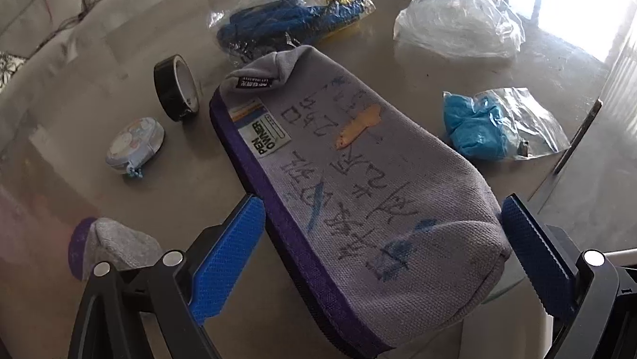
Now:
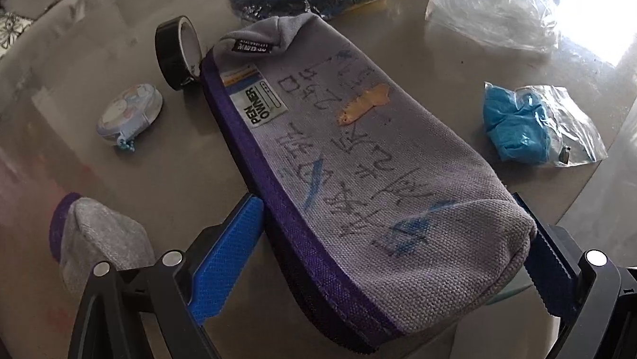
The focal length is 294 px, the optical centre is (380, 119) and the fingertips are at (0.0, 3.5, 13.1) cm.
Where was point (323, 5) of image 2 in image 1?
[302, 36]
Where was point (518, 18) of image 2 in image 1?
[474, 29]
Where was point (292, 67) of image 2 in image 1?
[292, 98]
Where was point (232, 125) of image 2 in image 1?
[241, 156]
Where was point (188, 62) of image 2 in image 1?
[184, 96]
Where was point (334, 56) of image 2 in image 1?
[329, 84]
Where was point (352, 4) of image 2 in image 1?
[328, 32]
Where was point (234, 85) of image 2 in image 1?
[241, 120]
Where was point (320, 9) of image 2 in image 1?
[300, 40]
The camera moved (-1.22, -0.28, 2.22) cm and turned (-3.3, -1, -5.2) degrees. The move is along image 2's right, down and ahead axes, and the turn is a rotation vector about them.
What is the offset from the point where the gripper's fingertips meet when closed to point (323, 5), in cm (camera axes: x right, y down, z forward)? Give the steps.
Same point in image 1: (302, 36)
Lens distortion: small
Corrected for the turn = (302, 36) rotated by (3.3, 1, 5.2) degrees = (315, 11)
Parallax in x = 315 − 323 = -8 px, too small to triangulate
Depth by eye ≈ 20.5 cm
Right of the camera ≈ -4.3 cm
Down from the camera ≈ -8.5 cm
Offset = (right, down, depth) − fingertips = (-4.3, -8.5, 20.5) − (0.0, 3.5, 13.1) = (-4.3, -12.0, 7.4) cm
Between the fingers? no
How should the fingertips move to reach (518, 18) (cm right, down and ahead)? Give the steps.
Same point in image 1: (474, 29)
Lens distortion: too large to triangulate
Depth by eye ≈ 16.7 cm
Right of the camera ≈ 8.9 cm
Down from the camera ≈ -6.5 cm
Offset = (right, down, depth) − fingertips = (8.9, -6.5, 16.7) − (0.0, 3.5, 13.1) = (8.9, -10.0, 3.6) cm
Between the fingers? no
